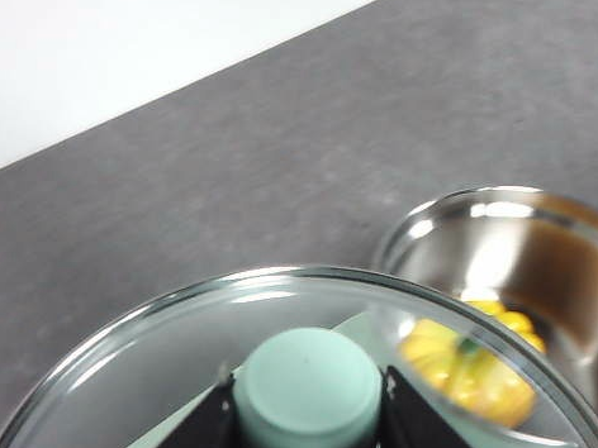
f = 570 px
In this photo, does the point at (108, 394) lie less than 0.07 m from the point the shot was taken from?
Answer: no
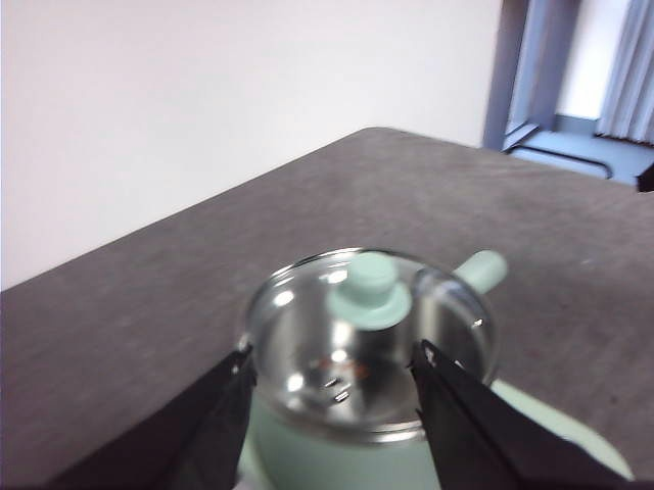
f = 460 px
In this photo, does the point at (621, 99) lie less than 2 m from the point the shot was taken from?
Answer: no
